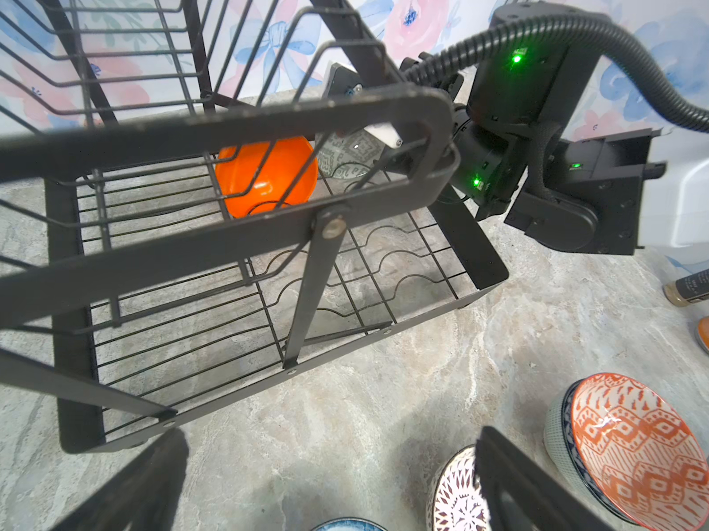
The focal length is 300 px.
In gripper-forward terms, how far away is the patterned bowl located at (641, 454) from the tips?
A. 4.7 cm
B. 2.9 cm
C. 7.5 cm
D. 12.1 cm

D

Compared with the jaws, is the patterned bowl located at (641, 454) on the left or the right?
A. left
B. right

B

